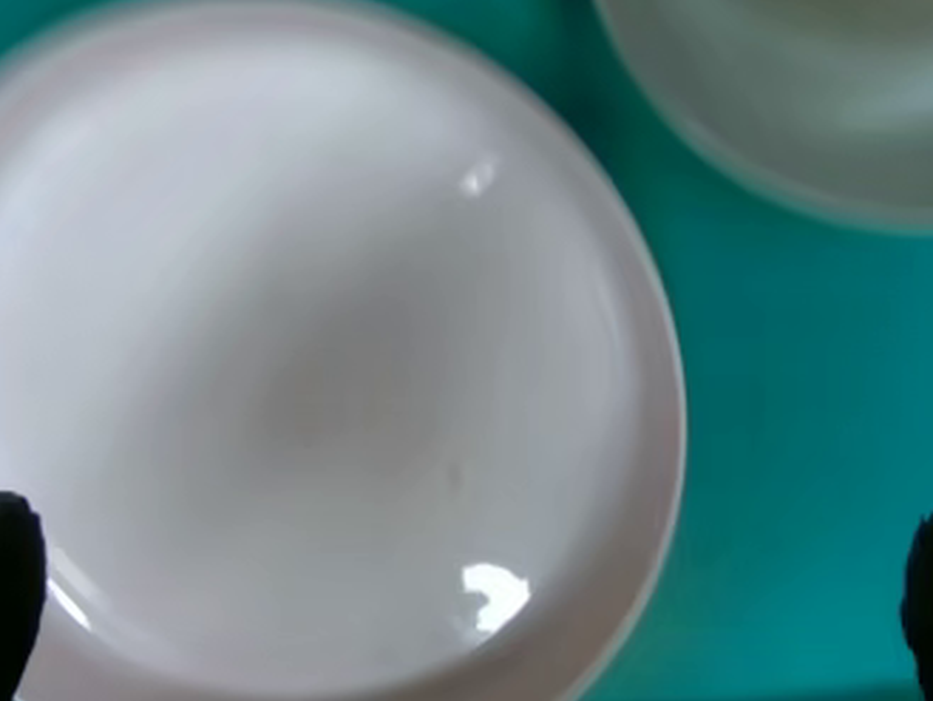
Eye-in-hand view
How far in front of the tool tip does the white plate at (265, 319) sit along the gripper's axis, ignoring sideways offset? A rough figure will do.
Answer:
4 in.
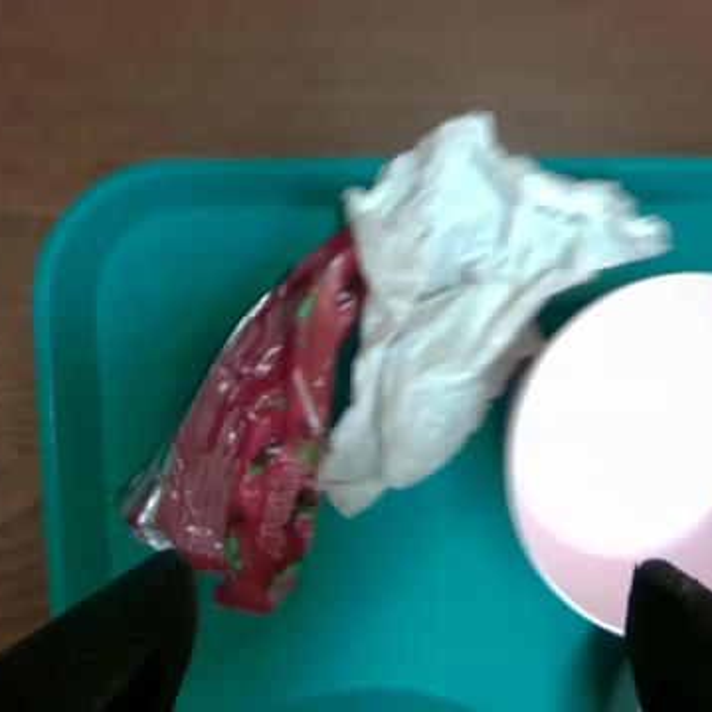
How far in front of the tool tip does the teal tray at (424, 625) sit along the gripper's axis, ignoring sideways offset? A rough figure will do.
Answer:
4 in.
